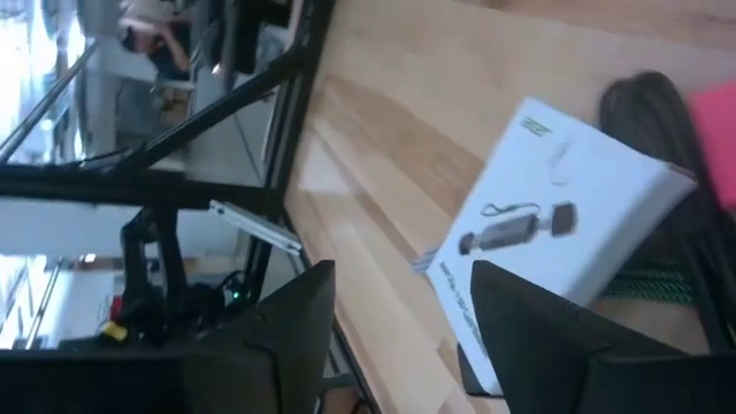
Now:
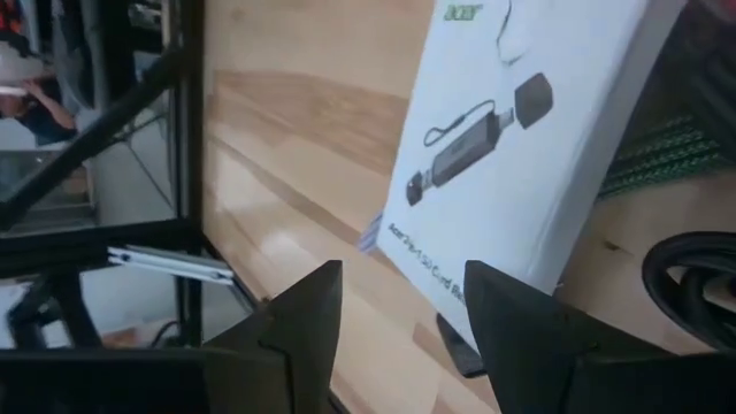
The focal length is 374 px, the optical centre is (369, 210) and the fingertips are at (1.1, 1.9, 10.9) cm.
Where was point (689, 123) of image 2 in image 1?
[677, 266]
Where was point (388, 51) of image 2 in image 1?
[477, 116]
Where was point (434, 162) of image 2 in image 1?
[485, 230]
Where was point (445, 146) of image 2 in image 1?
[496, 222]
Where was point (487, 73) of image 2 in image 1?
[539, 182]
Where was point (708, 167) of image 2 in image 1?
[684, 302]
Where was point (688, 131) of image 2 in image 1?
[675, 272]
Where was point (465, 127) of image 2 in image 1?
[513, 215]
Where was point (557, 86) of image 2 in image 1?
[581, 218]
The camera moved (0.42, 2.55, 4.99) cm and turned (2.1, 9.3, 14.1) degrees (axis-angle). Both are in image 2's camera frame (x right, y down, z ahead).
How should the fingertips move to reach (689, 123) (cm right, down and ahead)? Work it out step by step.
Same point in image 1: (677, 266)
Lens distortion: small
Corrected for the turn = (677, 266) rotated by (-2.1, -9.3, -14.1) degrees = (593, 211)
Disparity in x = 593 - 689 = -96 px
Pixels from centre = 593 - 369 = 224 px
Depth = (focal length · move right - pixels from centre · move ahead) / disparity = (374 · 0.42 - 224 · 4.99) / (-96) = (157.08 - 1117.76) / (-96) = -960.68 / (-96) = 10.0 cm
Right of the camera ≈ 8.7 cm
Down from the camera ≈ -2.4 cm
Offset = (right, down, depth) - fingertips = (8.7, -2.4, 10.0) - (1.1, 1.9, 10.9) = (7.6, -4.3, -0.9) cm
Between the fingers? no
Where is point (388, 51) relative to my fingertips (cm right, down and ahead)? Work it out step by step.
Same point in image 1: (477, 116)
Lens distortion: small
Corrected for the turn = (477, 116) rotated by (-2.1, -9.3, -14.1) degrees = (390, 117)
Disparity in y = 117 - 51 = 66 px
Pixels from centre = 117 - 210 = -93 px
Depth = (focal length · move down - pixels from centre · move ahead) / disparity = (374 · 2.55 - (-93) · 4.99) / 66 = (953.7 - (-464.07)) / 66 = 1417.77 / 66 = 21.5 cm
Right of the camera = (x - centre x) · depth / focal length = (388 - 369) · 21.5 / 374 = 1.1 cm
Down from the camera = (y - centre y) · depth / focal length = (51 - 210) · 21.5 / 374 = -9.1 cm
Offset = (right, down, depth) - fingertips = (1.1, -9.1, 21.5) - (1.1, 1.9, 10.9) = (0.0, -11.0, 10.6) cm
Between the fingers? no
